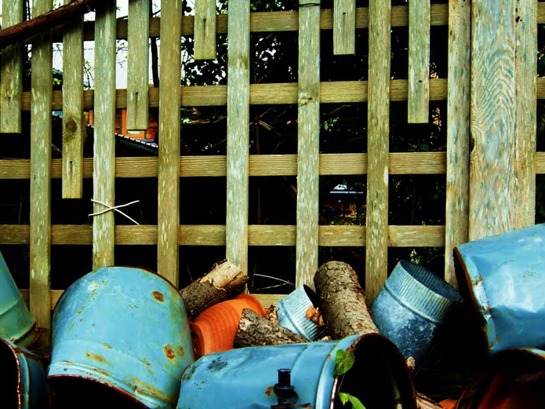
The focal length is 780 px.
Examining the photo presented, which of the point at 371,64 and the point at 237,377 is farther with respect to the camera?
the point at 371,64

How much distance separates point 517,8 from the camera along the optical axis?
2876 mm

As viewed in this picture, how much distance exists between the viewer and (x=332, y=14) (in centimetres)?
301

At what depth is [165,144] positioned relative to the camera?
119 inches

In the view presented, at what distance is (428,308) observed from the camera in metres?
2.61

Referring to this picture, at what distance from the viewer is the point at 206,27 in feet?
9.95

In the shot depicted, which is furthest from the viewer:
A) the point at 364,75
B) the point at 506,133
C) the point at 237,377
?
the point at 364,75

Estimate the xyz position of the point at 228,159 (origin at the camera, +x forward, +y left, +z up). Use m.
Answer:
(2.98, 0.17, 0.17)

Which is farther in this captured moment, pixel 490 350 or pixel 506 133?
pixel 506 133

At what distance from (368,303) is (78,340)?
1.13 metres

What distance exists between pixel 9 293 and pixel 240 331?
0.84m

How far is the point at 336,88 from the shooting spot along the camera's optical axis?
2.99 metres

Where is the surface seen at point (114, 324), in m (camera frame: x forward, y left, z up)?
(2.24, 0.46, -0.35)

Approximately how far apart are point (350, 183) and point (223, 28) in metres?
2.46

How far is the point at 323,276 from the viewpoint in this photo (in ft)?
9.04

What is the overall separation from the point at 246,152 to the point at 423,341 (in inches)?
37.6

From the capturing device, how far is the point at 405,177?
153 inches

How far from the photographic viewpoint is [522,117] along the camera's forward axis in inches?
112

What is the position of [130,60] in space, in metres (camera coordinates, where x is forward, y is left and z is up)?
(3.06, 0.56, 0.56)

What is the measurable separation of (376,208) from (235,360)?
1035 millimetres

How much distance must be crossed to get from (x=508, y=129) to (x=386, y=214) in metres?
0.51

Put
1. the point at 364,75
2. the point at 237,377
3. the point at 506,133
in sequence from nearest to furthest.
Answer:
1. the point at 237,377
2. the point at 506,133
3. the point at 364,75

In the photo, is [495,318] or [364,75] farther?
[364,75]
